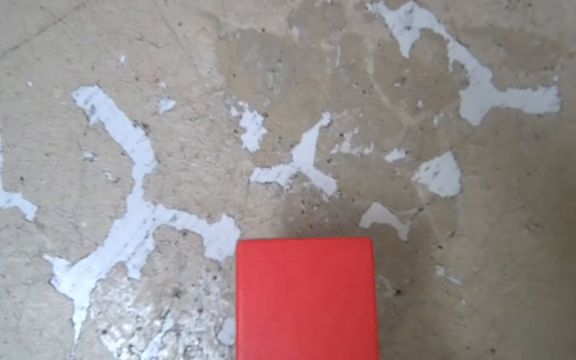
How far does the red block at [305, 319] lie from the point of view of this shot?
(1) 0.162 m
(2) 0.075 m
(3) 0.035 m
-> (2)
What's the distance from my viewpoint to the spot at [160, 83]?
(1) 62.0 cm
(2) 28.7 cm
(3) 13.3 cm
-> (3)
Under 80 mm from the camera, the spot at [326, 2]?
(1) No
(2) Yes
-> (1)
